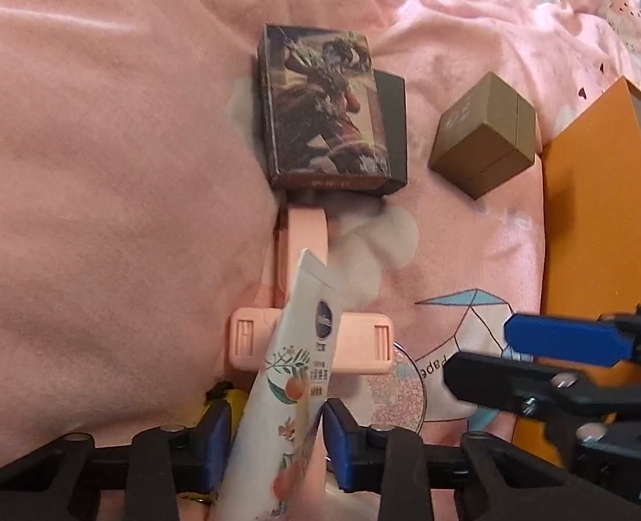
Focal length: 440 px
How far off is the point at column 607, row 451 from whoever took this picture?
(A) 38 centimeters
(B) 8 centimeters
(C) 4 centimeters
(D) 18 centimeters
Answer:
B
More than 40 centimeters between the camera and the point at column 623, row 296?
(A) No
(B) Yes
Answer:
A
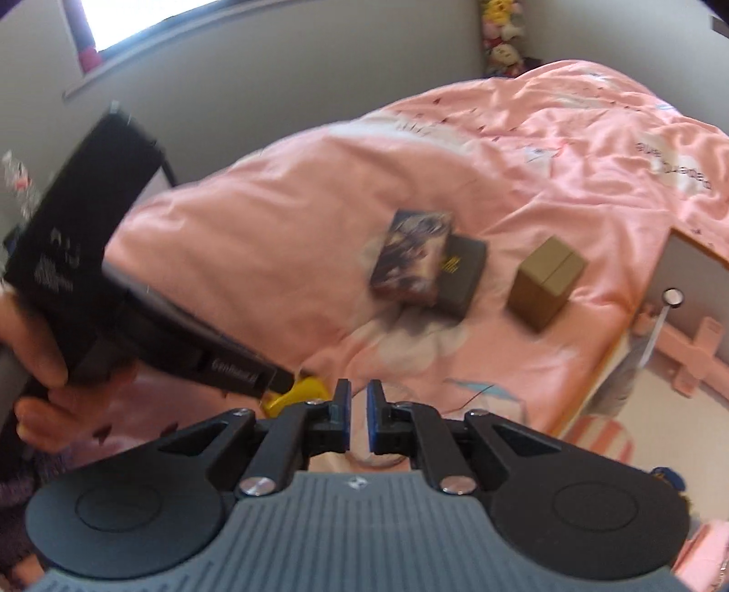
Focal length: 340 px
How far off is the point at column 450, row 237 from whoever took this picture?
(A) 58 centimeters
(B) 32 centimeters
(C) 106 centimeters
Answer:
B
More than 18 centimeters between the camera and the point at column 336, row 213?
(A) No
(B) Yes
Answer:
B
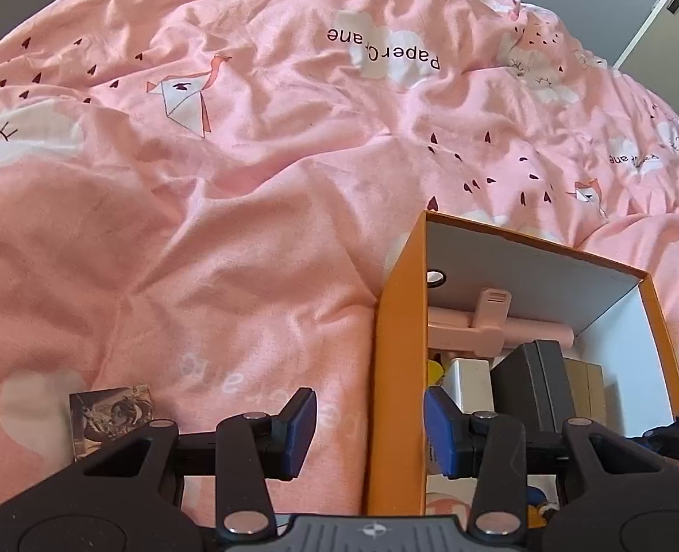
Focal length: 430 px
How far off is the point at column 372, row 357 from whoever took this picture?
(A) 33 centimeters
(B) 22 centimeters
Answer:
A
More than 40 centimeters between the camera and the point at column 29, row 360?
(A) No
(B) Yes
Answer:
A
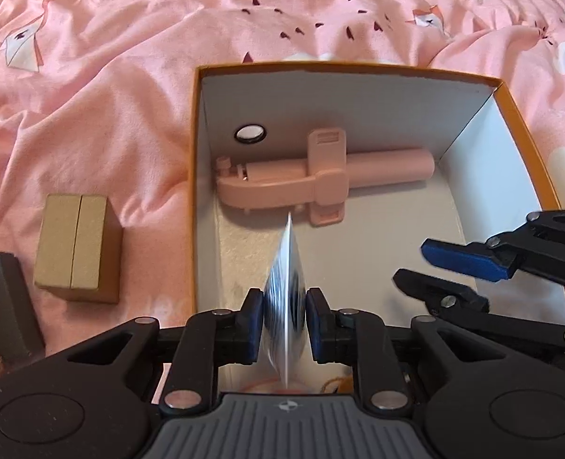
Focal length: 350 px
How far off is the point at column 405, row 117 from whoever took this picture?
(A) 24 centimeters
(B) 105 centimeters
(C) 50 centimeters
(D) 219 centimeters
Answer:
A
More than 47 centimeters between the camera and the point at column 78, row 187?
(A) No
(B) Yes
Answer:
A
